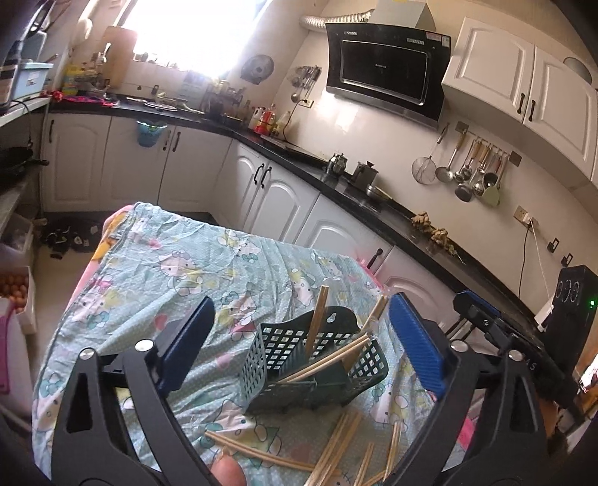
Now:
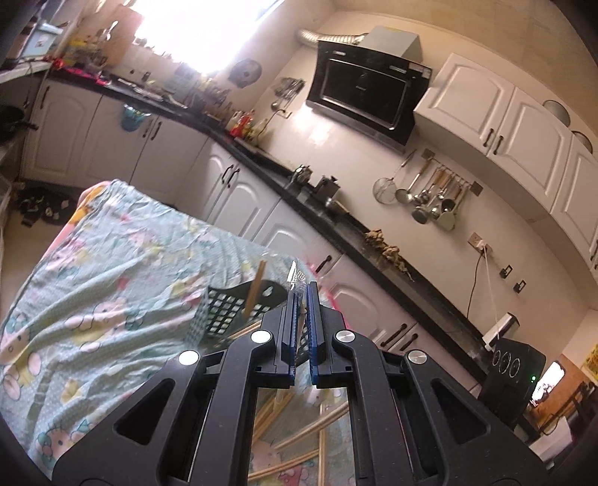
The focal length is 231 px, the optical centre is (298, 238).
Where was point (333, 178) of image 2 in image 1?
[369, 164]
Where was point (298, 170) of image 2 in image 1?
[332, 160]
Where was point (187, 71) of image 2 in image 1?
[197, 77]
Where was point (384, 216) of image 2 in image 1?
[426, 197]
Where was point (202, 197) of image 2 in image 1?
[236, 201]
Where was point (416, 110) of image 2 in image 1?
[443, 82]
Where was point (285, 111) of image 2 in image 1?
[306, 101]
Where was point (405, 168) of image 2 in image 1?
[441, 144]
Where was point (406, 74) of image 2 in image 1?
[425, 45]
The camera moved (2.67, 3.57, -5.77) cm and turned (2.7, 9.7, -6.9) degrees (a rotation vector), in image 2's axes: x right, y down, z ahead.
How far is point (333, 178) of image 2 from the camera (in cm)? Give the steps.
Same point in image 1: (369, 164)
Lens distortion: small
Corrected for the turn = (369, 164) rotated by (-2.7, -9.7, 6.9) degrees = (335, 185)
Parallax in y = 185 - 178 = 7 px, too small to triangulate
Estimated depth ~ 141.5 cm
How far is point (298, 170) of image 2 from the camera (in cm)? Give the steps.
Same point in image 1: (332, 160)
Lens distortion: small
Corrected for the turn = (332, 160) rotated by (-2.7, -9.7, 6.9) degrees = (301, 175)
Parallax in y = 175 - 170 = 5 px, too small to triangulate
Estimated depth ~ 137.6 cm
